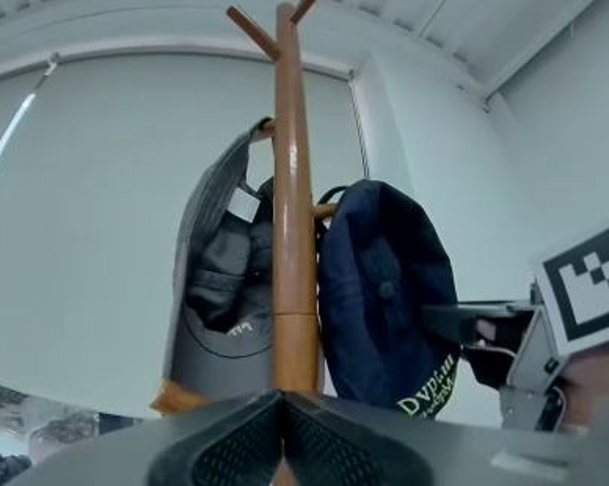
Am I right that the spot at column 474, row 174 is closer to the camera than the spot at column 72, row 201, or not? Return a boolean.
False

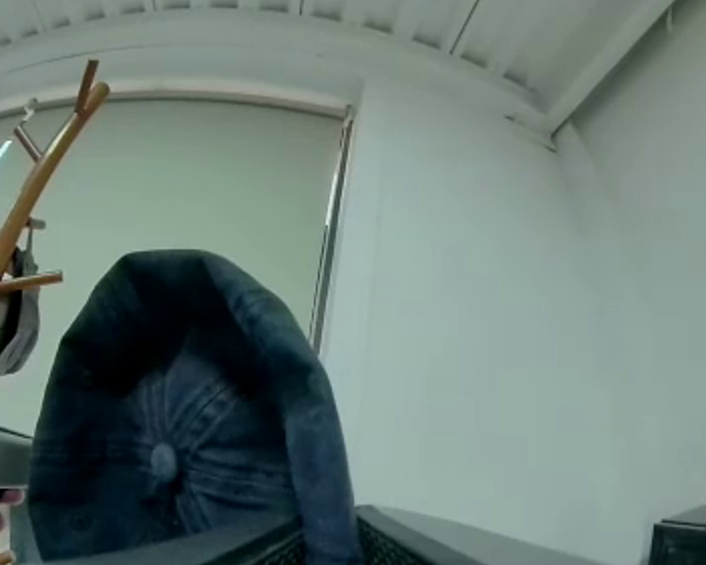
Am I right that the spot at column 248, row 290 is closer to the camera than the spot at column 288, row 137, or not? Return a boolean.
True

